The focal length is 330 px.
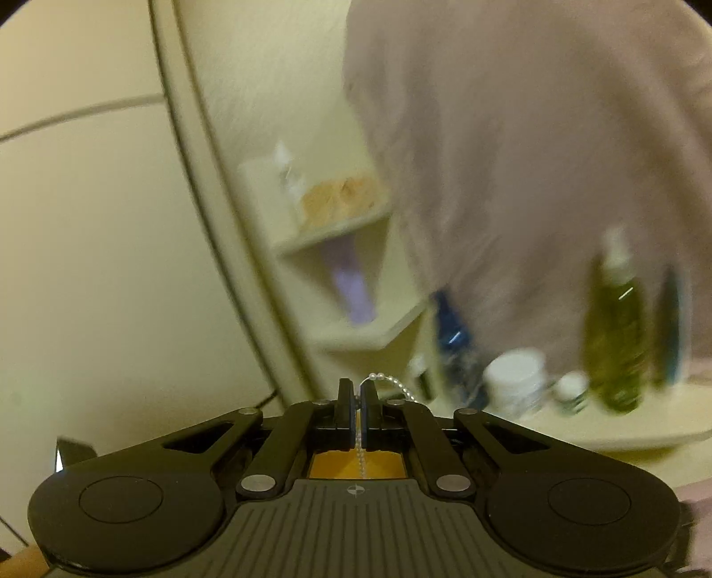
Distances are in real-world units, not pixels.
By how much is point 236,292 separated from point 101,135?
0.40 m

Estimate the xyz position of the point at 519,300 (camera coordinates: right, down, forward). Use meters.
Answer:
(0.169, -0.005, 0.311)

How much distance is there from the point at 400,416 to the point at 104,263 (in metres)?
0.53

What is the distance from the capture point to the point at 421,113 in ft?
0.94

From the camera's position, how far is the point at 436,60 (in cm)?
24.8

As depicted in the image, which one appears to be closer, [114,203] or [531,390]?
[531,390]

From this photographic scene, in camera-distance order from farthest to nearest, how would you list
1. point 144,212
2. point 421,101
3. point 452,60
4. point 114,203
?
point 144,212 → point 114,203 → point 421,101 → point 452,60

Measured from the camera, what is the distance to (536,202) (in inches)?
10.31

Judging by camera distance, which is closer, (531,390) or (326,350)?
(531,390)

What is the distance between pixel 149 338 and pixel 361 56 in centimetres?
50.1

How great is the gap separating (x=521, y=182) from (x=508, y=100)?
0.258 feet

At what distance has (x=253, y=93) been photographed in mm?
428

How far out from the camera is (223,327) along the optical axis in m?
0.56

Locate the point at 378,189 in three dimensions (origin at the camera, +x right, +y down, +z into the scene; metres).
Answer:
(0.028, -0.134, 0.365)

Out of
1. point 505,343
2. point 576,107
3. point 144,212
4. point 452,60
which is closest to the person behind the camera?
point 576,107

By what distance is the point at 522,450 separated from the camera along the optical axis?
6.7cm

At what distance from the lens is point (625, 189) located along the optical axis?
201 millimetres

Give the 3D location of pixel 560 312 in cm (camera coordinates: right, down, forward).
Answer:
(20.7, 0.7, 28.7)

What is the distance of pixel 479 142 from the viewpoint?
0.27 metres

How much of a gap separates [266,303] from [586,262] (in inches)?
19.16

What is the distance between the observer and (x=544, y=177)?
0.25 m

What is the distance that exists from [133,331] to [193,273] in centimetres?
14.9

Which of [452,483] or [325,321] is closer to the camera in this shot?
[452,483]
